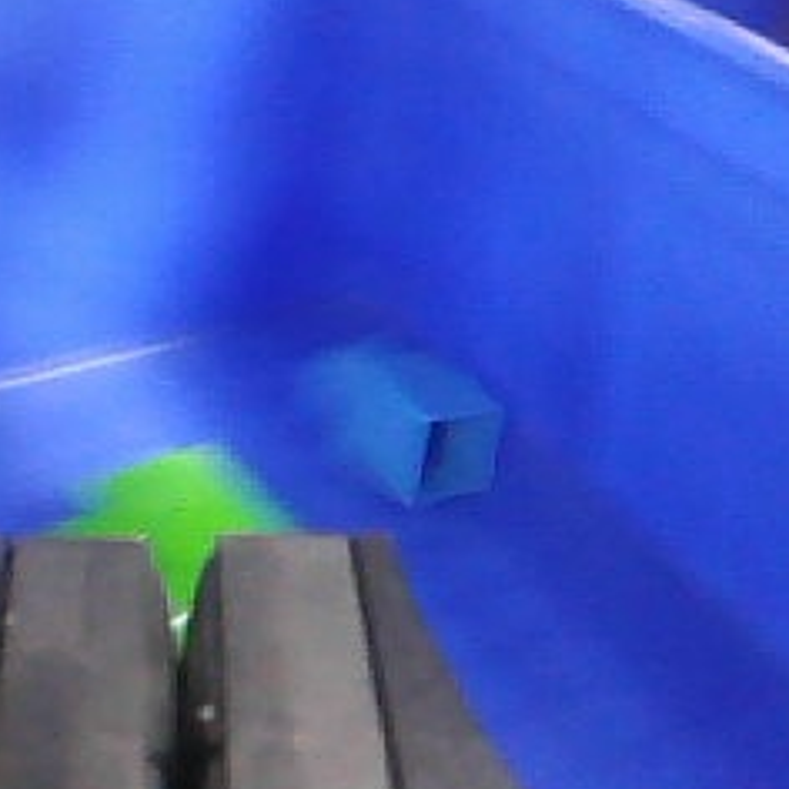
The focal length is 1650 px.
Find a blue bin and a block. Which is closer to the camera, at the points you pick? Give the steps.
Blue bin: at (723, 289), depth ≈ 44.4 cm
Block: at (406, 419), depth ≈ 50.8 cm
Depths: 44.4 < 50.8
Closer to the camera: blue bin
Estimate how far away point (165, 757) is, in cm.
9.6
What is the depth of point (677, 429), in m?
0.470
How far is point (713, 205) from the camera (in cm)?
44.2
